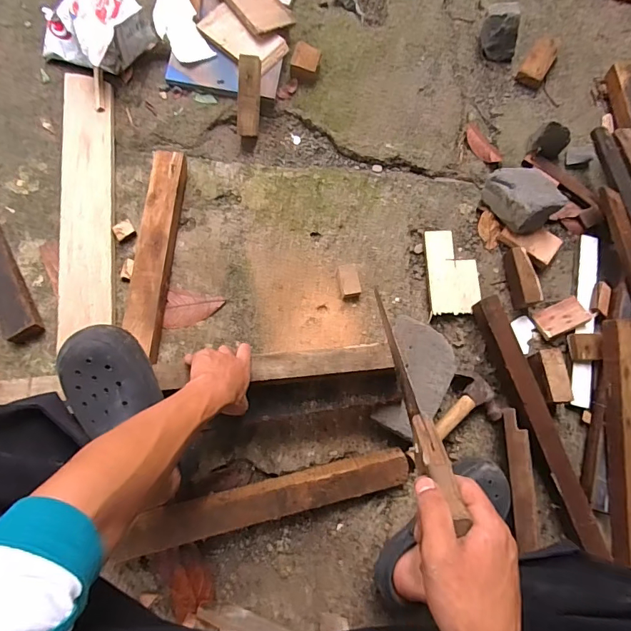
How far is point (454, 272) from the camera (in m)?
0.85
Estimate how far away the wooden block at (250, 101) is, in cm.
90.6
